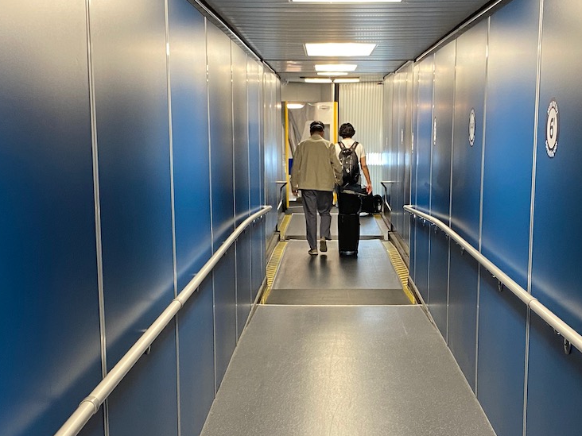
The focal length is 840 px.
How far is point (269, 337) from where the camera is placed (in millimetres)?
6697

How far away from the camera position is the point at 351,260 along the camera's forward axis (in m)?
10.6

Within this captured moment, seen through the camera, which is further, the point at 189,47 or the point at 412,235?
the point at 412,235

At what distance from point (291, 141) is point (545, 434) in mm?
12739

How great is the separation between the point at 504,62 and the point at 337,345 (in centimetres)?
276

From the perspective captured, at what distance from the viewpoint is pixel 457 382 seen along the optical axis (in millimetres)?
5461

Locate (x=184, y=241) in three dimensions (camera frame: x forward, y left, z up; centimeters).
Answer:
(402, 50, -11)

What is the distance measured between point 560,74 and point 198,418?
8.32 ft

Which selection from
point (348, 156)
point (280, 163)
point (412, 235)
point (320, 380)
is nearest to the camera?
point (320, 380)

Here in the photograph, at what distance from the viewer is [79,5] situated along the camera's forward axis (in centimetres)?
243

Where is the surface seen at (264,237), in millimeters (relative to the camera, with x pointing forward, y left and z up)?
(9351, 289, -219)

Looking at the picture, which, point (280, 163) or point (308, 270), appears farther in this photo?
point (280, 163)

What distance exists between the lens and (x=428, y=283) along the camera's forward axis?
7576 millimetres

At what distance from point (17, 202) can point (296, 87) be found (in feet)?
44.2

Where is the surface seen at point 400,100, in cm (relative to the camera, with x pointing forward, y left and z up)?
(1065, -138, 147)

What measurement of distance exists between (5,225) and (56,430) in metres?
0.60

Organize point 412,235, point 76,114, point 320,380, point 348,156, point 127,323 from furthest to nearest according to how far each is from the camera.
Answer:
1. point 348,156
2. point 412,235
3. point 320,380
4. point 127,323
5. point 76,114

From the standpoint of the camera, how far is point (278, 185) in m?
12.3

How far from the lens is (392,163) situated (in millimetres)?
12091

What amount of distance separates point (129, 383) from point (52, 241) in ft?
3.03

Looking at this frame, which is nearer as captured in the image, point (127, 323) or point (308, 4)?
point (127, 323)

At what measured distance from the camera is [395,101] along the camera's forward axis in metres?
11.4

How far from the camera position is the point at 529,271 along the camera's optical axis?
147 inches
